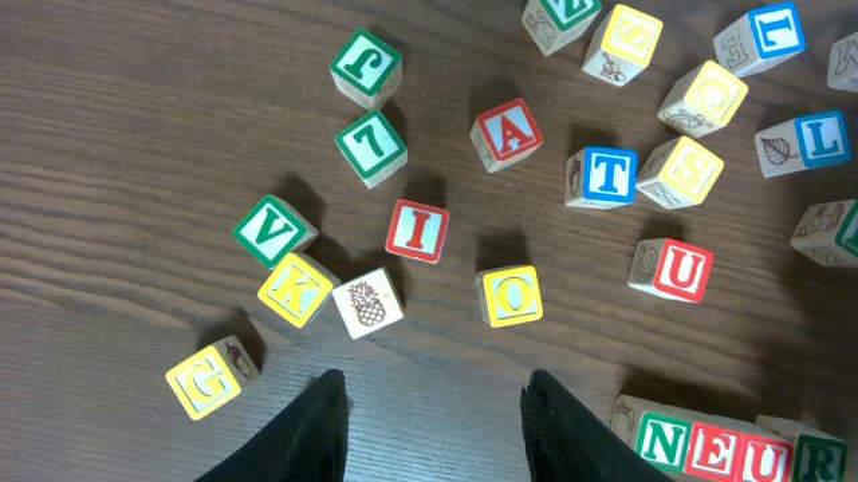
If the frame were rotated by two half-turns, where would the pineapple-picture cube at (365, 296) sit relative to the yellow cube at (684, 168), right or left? left
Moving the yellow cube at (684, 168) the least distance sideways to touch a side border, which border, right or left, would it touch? right
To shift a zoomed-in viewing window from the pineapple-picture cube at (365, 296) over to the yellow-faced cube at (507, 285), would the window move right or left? right
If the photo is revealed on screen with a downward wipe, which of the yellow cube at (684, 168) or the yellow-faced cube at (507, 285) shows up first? the yellow cube
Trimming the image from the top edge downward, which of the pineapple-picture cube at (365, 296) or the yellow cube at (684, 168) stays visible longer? the pineapple-picture cube
